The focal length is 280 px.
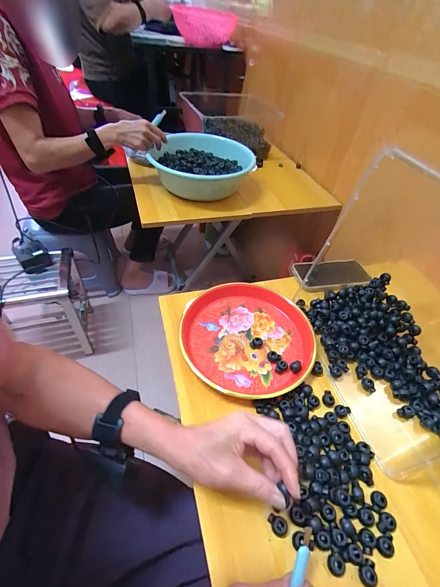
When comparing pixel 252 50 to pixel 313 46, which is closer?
pixel 313 46

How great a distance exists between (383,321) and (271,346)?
193 mm

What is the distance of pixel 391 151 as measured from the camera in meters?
0.329

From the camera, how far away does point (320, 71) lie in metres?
0.859

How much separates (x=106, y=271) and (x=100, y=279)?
35 millimetres

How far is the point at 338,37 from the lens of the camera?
0.740 metres

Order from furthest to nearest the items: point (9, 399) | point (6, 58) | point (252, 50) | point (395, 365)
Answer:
point (252, 50) > point (6, 58) > point (395, 365) > point (9, 399)

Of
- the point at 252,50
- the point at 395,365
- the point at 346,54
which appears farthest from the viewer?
the point at 252,50

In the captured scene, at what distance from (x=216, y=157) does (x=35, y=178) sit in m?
0.481

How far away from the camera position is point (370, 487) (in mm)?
344

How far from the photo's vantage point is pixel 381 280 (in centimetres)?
49.0

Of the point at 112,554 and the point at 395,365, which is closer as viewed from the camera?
the point at 112,554

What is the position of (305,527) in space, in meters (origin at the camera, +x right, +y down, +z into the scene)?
(0.094, 0.258, 0.311)

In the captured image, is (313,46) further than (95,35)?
No

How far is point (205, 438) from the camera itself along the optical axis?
30.2 cm

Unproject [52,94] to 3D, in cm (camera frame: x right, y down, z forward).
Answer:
(-37.7, -44.8, 63.5)

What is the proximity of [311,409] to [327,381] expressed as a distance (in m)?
0.056

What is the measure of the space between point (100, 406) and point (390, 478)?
0.368m

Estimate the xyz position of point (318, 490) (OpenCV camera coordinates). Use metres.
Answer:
(0.116, 0.231, 0.332)

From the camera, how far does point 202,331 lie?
482mm

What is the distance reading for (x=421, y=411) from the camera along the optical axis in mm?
405

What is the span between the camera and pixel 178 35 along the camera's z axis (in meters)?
0.918

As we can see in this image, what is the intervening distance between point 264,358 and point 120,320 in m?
0.702
